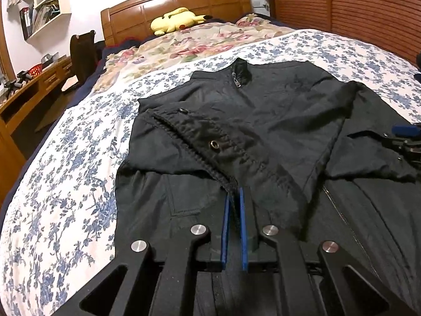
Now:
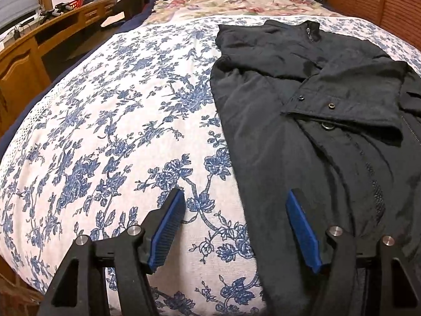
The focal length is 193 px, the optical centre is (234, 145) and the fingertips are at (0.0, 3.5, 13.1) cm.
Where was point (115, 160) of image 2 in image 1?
[61, 276]
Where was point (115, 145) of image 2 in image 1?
[60, 263]
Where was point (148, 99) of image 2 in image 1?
[78, 212]
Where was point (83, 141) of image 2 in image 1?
[43, 256]
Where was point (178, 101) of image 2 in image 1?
[96, 216]
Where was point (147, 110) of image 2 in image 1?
[76, 226]
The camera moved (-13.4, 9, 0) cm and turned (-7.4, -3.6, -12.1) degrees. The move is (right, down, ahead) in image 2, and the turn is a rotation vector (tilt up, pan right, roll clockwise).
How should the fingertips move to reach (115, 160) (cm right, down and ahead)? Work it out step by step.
In image 1: (61, 276)
Lens distortion: too large to triangulate
Depth by eye: about 15.6 cm
Right of the camera: about -11.2 cm
Down from the camera: about 1.4 cm
From the fingertips = (right, down, depth) - fingertips = (-11.2, 1.4, 15.6) - (0.0, 3.5, 13.1) = (-11.2, -2.1, 2.5) cm
Is that point where the fingertips would close? no
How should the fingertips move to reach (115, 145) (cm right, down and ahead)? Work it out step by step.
In image 1: (60, 263)
Lens distortion: too large to triangulate
Depth by eye: about 17.1 cm
Right of the camera: about -12.3 cm
Down from the camera: about 0.1 cm
From the fingertips = (right, down, depth) - fingertips = (-12.3, 0.1, 17.1) - (0.0, 3.5, 13.1) = (-12.3, -3.4, 4.0) cm
Is that point where the fingertips would close? no
